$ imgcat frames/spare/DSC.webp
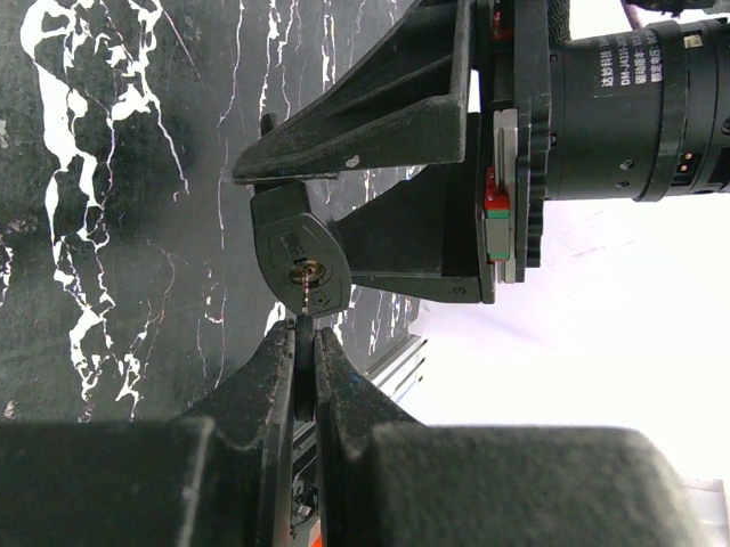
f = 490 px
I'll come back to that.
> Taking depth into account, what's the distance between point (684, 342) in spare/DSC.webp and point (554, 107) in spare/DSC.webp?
52.9 cm
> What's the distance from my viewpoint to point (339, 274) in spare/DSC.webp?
17.3 cm
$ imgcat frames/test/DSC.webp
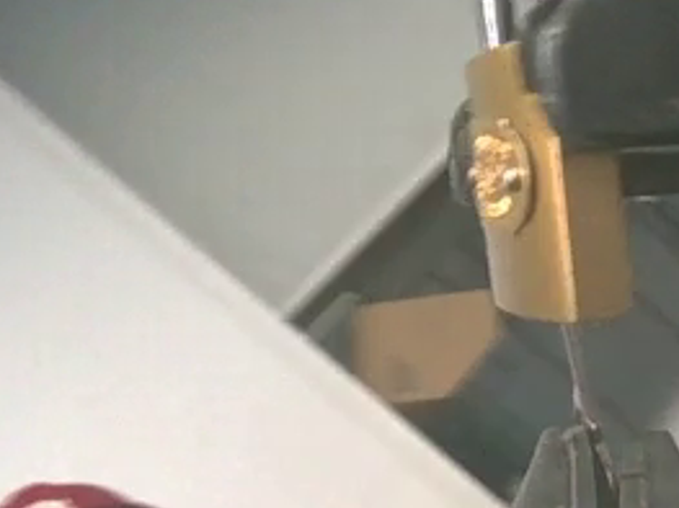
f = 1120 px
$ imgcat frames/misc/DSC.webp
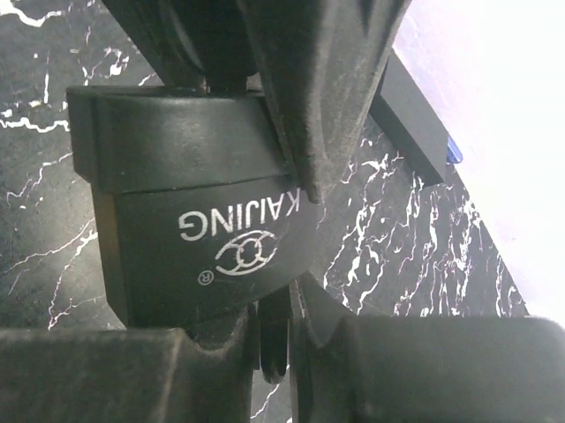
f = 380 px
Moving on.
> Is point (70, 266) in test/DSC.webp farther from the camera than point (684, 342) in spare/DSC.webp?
yes
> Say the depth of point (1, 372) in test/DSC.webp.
219.9 cm
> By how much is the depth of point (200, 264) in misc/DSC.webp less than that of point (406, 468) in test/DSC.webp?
210.4 cm
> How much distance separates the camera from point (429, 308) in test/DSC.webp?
240.0 cm
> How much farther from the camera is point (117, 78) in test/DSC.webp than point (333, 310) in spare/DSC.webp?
244.7 cm
